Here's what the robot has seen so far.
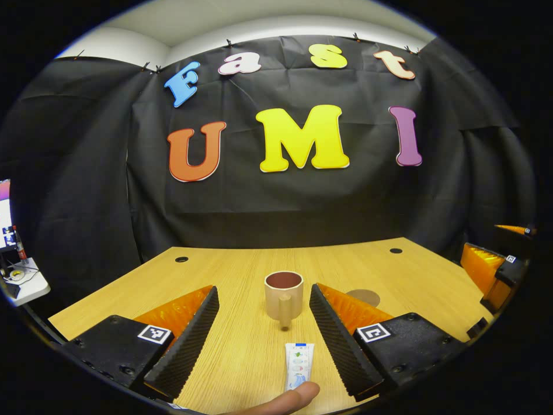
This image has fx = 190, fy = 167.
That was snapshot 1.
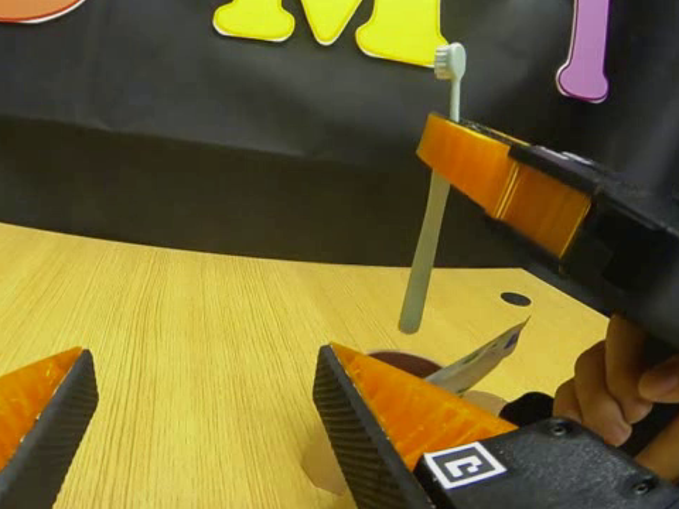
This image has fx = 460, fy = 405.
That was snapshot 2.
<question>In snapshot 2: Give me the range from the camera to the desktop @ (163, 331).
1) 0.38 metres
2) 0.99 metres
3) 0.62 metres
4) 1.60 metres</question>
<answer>1</answer>
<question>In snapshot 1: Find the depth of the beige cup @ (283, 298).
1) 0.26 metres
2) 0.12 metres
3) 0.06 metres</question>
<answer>1</answer>
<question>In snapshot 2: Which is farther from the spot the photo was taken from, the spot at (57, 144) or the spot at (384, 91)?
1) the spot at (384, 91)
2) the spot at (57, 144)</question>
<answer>1</answer>
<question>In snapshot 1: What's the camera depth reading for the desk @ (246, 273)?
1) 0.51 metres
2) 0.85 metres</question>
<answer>1</answer>
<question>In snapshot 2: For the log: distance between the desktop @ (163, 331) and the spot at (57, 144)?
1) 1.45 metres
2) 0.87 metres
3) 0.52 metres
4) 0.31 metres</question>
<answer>4</answer>
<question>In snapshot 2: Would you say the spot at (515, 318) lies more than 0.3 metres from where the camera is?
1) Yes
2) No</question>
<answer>1</answer>
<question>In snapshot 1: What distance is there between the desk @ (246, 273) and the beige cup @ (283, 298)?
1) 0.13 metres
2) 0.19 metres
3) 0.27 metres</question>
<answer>3</answer>
